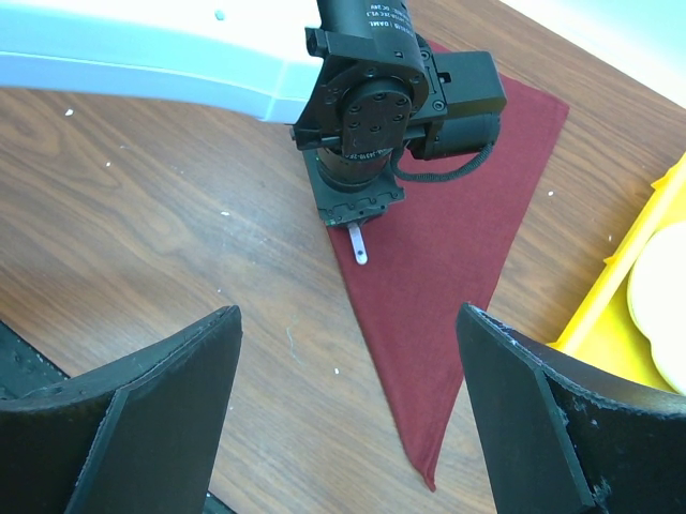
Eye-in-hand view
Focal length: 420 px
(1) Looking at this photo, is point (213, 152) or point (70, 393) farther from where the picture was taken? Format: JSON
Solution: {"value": "point (213, 152)"}
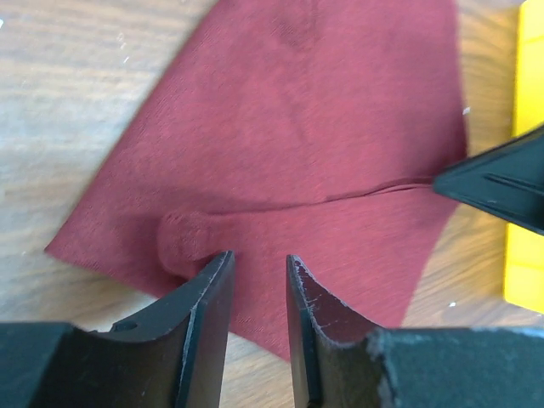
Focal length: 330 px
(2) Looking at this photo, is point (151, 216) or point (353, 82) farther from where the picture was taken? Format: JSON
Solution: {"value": "point (353, 82)"}
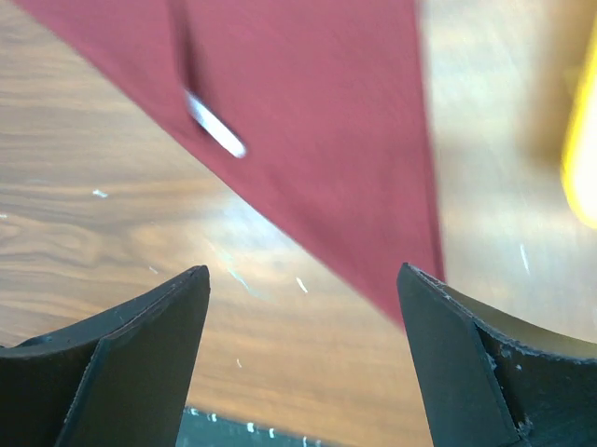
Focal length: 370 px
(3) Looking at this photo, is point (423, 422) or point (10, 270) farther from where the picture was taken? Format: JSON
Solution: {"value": "point (10, 270)"}
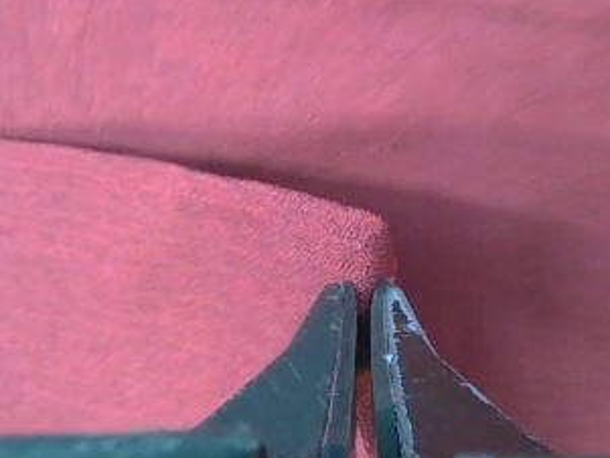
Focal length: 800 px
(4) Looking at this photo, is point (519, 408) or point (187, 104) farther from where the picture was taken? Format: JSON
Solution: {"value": "point (187, 104)"}
